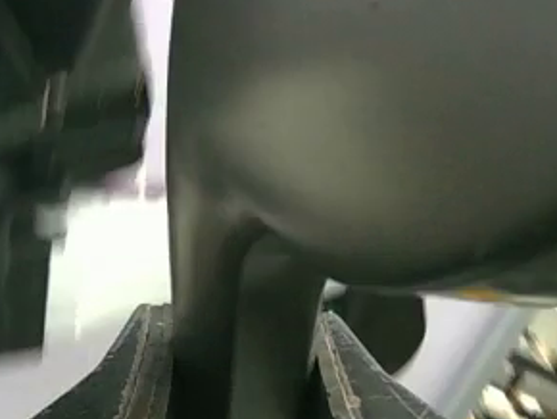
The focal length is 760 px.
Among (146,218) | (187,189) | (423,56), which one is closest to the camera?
(423,56)

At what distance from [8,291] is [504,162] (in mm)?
258

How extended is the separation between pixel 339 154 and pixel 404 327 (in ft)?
1.260

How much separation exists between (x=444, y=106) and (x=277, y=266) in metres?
0.037

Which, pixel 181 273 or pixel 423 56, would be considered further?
pixel 181 273

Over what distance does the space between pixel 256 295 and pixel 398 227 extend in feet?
0.101

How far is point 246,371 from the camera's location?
0.369 feet

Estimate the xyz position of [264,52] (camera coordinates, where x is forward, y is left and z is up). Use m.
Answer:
(0.085, 0.002, 0.017)

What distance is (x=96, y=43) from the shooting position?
0.192 m

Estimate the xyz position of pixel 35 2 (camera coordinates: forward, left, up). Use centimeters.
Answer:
(18.4, 6.0, 5.1)

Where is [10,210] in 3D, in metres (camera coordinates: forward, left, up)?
(0.283, 0.102, 0.000)

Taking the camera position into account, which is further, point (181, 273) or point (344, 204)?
point (181, 273)

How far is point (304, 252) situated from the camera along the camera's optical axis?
0.298 feet

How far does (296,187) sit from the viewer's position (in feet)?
0.284

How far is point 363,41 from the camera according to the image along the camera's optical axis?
0.077 meters

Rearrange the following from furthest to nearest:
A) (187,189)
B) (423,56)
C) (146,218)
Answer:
(146,218) → (187,189) → (423,56)

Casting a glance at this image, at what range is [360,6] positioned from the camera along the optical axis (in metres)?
0.076

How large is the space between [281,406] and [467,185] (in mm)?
59

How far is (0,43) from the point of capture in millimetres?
196

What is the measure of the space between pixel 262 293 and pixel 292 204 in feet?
0.068

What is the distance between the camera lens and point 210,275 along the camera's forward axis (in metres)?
0.105

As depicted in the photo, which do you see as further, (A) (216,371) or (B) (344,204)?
(A) (216,371)

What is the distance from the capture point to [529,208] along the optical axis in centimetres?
7.0
